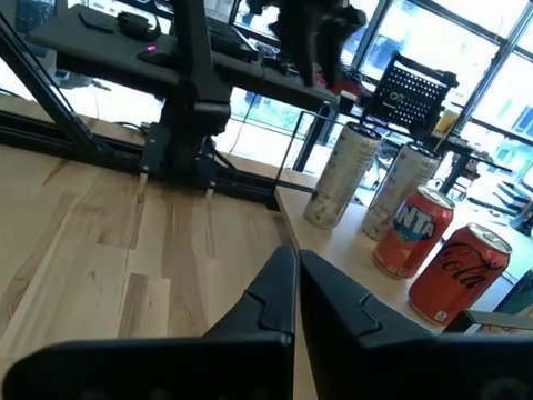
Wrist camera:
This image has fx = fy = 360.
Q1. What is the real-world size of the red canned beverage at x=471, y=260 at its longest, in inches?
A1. Approximately 4.9 in.

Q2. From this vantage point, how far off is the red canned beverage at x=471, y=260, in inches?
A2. Approximately 15.5 in.

